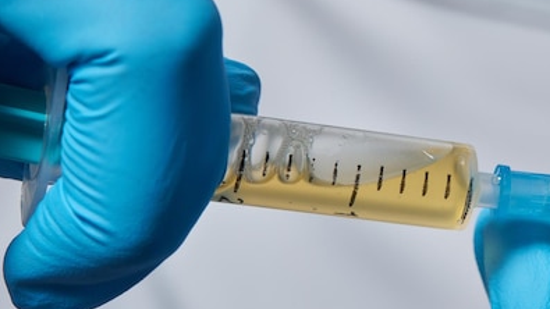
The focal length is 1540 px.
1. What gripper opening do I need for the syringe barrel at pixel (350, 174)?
0.012 m.
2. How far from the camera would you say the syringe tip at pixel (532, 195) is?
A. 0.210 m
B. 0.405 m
A. 0.210 m
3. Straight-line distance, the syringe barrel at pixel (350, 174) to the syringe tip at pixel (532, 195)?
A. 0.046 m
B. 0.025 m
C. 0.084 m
B. 0.025 m
